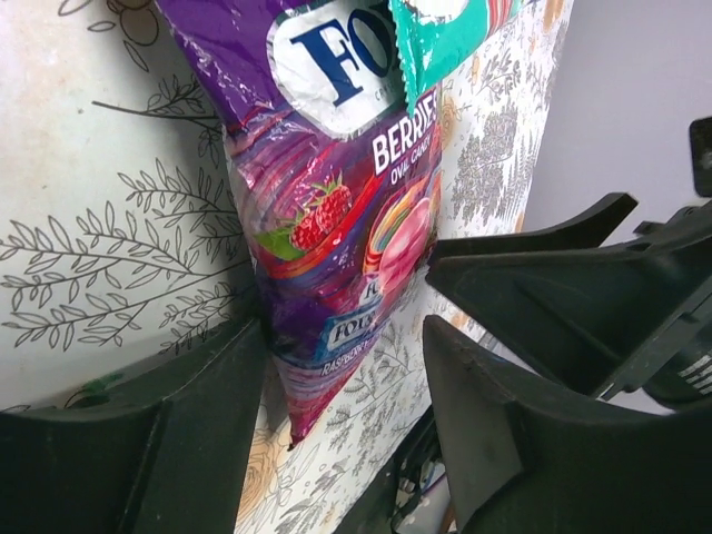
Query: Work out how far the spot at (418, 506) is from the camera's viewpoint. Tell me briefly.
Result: The scene depth at the spot at (418, 506) is 46.1 cm.
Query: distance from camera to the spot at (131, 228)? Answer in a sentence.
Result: The z-distance from the camera to the spot at (131, 228) is 10.2 cm.
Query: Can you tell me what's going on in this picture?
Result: A gripper's fingers are positioned around the lower end of a candy bag lying on a surface with a leafy print, with part of another packet on top and another black device to the right.
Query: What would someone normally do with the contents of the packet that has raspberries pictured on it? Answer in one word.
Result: Eat
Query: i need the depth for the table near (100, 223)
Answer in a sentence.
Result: The estimated depth of the table near (100, 223) from the camera is 9.5 cm.
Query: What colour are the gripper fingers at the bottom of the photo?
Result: Black
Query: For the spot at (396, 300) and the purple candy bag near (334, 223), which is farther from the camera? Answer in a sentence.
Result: In terms of distance to the camera, between the spot at (396, 300) and the purple candy bag near (334, 223) the larger belongs to the spot at (396, 300).
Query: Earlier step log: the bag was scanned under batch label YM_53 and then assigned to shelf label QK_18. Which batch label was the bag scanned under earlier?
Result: The bag was scanned under batch label YM_53.
